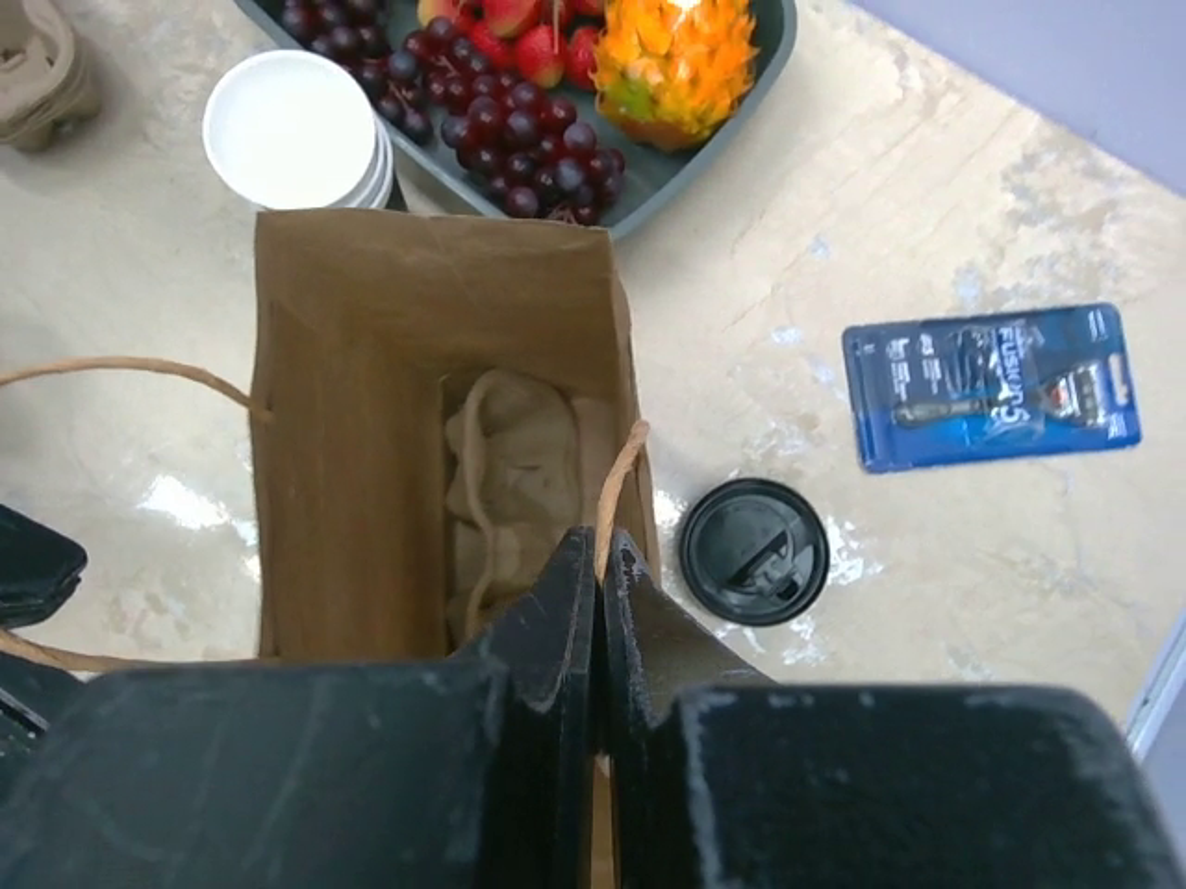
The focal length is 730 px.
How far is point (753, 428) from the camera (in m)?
0.501
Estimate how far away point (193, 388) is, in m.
0.501
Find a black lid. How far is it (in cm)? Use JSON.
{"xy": [751, 538], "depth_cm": 47.3}
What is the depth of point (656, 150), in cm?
51.4
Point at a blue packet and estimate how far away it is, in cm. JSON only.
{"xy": [1020, 384], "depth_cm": 50.0}
